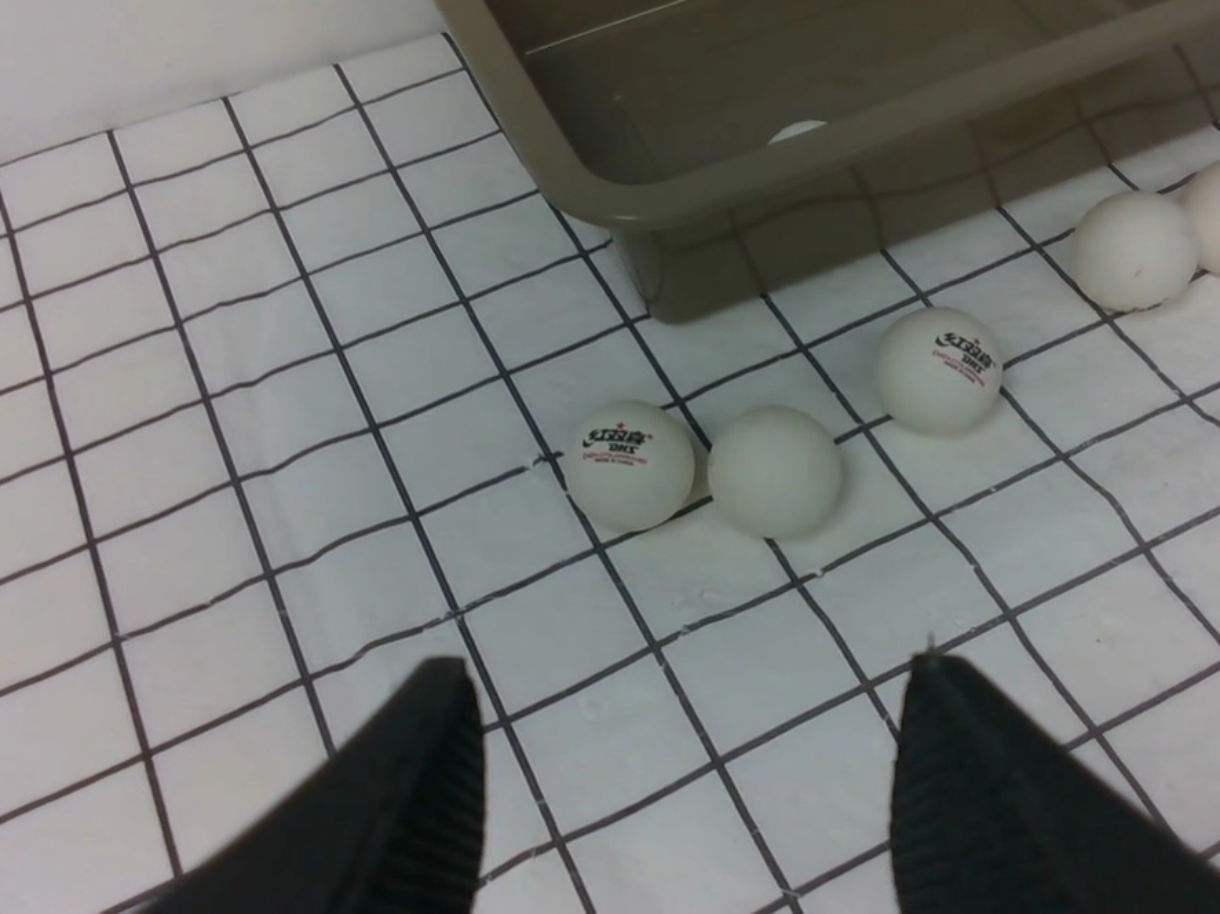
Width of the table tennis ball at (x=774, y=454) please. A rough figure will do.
4 cm

